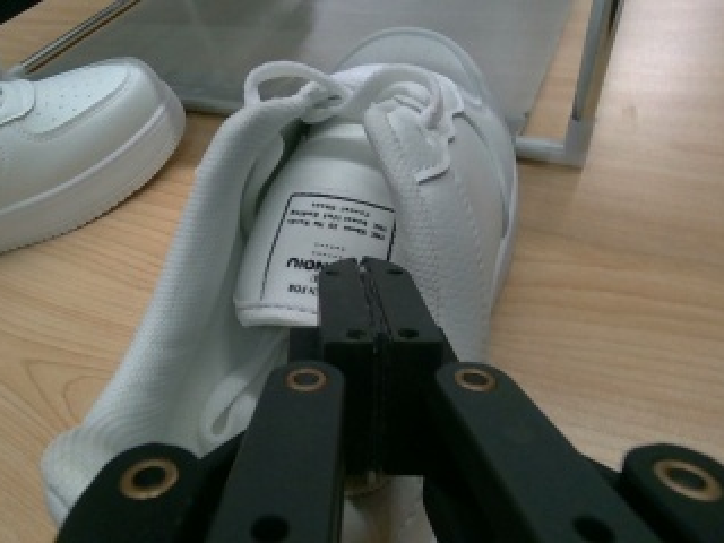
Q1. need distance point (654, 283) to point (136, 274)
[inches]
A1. My estimate is 9.4 in.

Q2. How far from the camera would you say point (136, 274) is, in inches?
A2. Point (136, 274) sits about 9.7 in away.

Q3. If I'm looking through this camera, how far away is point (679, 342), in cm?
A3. It's 19.5 cm away.

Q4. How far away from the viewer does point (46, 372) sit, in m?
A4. Point (46, 372) sits about 0.213 m away.

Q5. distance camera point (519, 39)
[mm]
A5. Roughly 351 mm.

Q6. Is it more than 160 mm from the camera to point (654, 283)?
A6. Yes.

